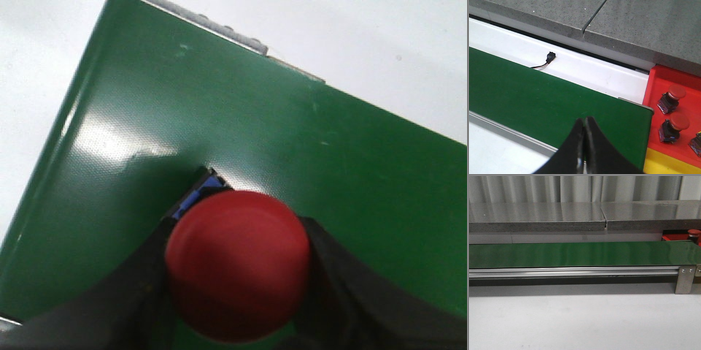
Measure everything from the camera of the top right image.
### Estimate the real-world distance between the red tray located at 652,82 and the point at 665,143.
approximately 16cm

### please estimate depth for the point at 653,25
approximately 54cm

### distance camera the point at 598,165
approximately 6cm

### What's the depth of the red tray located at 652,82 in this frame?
approximately 47cm

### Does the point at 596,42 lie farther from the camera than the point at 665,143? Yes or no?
yes

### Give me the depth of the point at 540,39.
approximately 61cm

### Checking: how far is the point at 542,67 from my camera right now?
approximately 53cm

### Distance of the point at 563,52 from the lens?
approximately 58cm

